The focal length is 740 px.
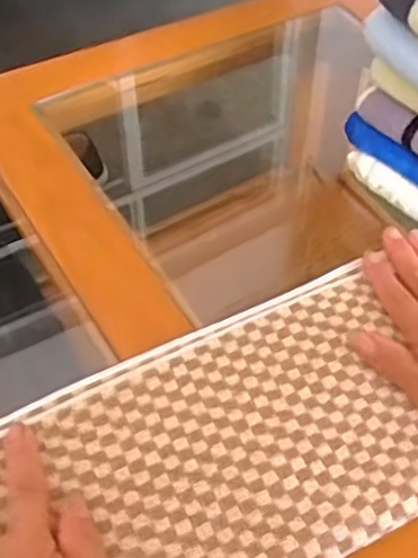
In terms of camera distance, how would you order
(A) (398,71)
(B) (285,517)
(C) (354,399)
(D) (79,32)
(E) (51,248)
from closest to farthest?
(B) (285,517) < (C) (354,399) < (A) (398,71) < (E) (51,248) < (D) (79,32)

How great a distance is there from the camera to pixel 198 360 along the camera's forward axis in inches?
18.99

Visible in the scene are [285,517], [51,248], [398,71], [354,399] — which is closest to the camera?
[285,517]

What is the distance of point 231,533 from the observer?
0.413 m

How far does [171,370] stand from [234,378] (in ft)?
0.131

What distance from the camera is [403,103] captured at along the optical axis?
0.538m

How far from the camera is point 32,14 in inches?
59.73

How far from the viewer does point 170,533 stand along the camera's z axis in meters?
0.416

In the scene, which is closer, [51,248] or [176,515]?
[176,515]

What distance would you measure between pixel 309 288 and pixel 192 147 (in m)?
0.773

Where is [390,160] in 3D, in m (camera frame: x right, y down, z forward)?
(0.143, -0.093, 0.572)

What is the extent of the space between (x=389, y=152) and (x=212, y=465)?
0.917 feet

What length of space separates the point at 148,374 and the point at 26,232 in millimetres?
174

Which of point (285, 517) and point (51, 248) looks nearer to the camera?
point (285, 517)

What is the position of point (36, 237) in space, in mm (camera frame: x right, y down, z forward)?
(-127, -32, 575)

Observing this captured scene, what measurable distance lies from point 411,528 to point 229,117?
962 mm

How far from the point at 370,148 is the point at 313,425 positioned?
9.52 inches

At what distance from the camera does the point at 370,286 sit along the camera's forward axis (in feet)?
1.699

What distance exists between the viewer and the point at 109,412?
0.461 metres

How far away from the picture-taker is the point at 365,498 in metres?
0.422

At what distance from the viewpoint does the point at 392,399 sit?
465mm

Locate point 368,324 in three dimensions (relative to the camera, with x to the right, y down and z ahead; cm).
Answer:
(10.9, 3.1, 50.0)
